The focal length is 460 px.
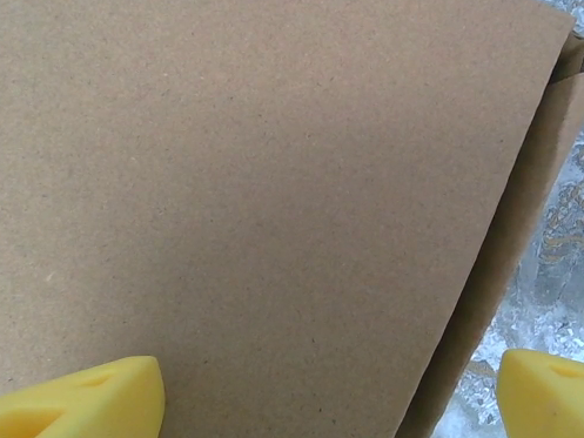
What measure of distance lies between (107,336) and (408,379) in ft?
0.209

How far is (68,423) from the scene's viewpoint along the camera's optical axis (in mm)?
69

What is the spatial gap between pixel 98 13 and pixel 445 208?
8.8 cm

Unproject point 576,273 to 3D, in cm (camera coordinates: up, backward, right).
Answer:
(-2.0, -15.9, 10.3)

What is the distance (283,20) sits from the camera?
0.102 m

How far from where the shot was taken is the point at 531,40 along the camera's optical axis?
3.95 inches

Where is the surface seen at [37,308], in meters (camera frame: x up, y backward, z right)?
(-0.018, -0.098, -0.052)

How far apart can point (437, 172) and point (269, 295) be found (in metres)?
0.046

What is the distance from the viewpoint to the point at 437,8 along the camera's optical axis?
10.1 centimetres

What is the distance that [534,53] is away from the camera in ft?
0.329

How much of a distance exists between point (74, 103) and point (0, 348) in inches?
2.07

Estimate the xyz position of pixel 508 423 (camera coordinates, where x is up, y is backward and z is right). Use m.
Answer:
(-0.041, -0.090, 0.043)

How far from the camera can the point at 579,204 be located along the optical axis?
160mm

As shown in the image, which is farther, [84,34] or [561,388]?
[84,34]

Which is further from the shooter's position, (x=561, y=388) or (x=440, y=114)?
(x=440, y=114)

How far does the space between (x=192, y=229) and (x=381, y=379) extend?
2.02 inches

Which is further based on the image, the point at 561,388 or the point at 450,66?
the point at 450,66

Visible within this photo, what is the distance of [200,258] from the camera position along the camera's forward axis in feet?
0.324

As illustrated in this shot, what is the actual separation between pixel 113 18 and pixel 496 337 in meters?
0.154

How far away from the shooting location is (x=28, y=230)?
3.91 inches

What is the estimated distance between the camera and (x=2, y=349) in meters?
0.098
